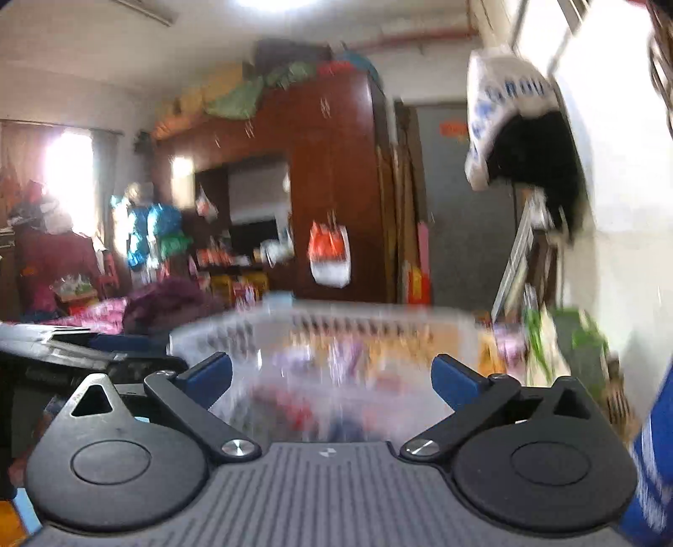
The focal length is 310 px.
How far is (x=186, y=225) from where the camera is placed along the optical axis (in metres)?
3.08

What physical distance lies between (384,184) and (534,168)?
5.040ft

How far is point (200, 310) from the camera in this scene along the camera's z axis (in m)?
1.40

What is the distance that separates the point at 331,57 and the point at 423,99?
0.98 metres

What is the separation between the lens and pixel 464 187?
232.8cm

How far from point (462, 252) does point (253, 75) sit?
8.453ft

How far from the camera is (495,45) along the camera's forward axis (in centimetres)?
165.8

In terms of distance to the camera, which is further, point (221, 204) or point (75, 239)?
point (221, 204)

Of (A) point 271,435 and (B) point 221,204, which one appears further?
(B) point 221,204

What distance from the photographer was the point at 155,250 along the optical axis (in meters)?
2.77

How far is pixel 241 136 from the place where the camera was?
2654 millimetres

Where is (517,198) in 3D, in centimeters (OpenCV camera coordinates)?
(150.0, -67.5, 217.4)

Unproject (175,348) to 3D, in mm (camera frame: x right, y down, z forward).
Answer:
(-158, 67, 283)

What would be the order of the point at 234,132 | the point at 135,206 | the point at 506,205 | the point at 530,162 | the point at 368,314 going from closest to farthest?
the point at 368,314, the point at 530,162, the point at 506,205, the point at 234,132, the point at 135,206

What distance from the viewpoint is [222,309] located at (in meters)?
1.56

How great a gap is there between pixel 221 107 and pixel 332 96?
118.9 centimetres

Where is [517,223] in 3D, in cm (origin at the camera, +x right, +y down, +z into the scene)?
(150.8, -47.4, 222.7)

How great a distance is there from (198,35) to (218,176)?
5.353ft

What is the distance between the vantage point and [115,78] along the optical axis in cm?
248.1

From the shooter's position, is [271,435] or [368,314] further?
[368,314]

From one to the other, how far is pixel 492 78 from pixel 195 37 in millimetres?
2932

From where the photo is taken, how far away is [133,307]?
125.8cm

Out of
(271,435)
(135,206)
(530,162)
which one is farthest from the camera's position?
(135,206)
